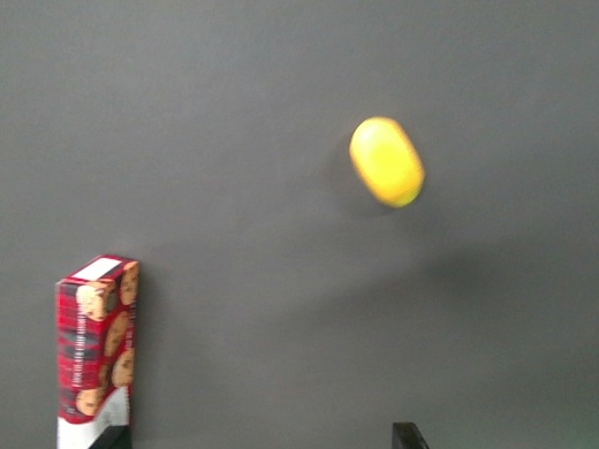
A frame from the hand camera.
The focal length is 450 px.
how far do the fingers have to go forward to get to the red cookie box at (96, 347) 0.257 m
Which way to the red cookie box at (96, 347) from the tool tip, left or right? Left
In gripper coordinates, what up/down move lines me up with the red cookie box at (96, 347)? Down by 0.052 m
